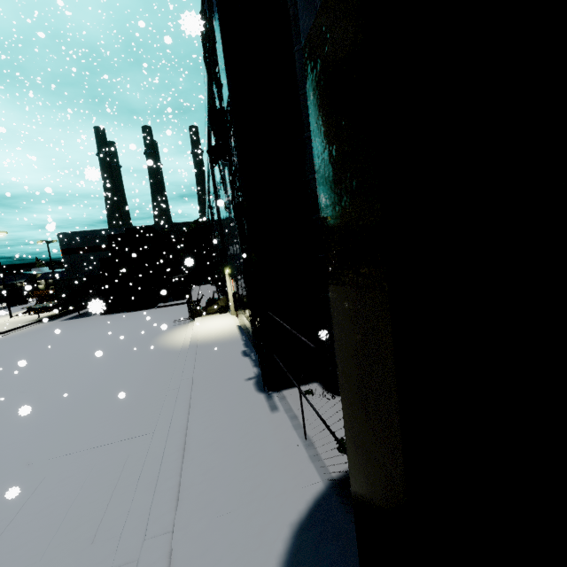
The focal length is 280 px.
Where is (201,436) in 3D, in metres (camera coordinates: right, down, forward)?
(-1.57, 2.92, 5.42)

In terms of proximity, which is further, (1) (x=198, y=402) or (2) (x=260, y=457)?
(1) (x=198, y=402)

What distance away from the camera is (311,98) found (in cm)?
240

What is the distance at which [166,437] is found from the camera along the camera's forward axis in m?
5.53

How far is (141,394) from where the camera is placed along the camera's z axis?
829cm

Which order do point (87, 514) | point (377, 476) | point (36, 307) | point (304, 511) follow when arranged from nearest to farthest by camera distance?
1. point (377, 476)
2. point (304, 511)
3. point (87, 514)
4. point (36, 307)

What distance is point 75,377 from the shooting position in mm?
10469

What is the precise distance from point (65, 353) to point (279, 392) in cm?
1320

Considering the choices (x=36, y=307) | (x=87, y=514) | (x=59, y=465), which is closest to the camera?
(x=87, y=514)

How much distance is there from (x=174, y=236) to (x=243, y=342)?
40807 millimetres

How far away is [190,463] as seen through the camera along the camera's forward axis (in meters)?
4.71

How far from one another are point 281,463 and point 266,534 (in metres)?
1.13

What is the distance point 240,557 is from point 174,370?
7347mm

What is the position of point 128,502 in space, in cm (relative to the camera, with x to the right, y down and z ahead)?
(-241, 340, 439)

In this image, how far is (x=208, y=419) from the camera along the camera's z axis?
5.98 m

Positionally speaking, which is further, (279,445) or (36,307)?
(36,307)

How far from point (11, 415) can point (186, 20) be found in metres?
10.7

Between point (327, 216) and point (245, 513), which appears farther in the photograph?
point (245, 513)

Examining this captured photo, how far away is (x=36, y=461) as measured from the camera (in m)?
5.75

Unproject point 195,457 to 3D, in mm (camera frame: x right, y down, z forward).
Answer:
(-1505, 2972, 4840)

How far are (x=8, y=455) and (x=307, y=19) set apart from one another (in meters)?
9.21

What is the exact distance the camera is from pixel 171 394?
7.88 m

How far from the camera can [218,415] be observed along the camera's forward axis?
6.12 m
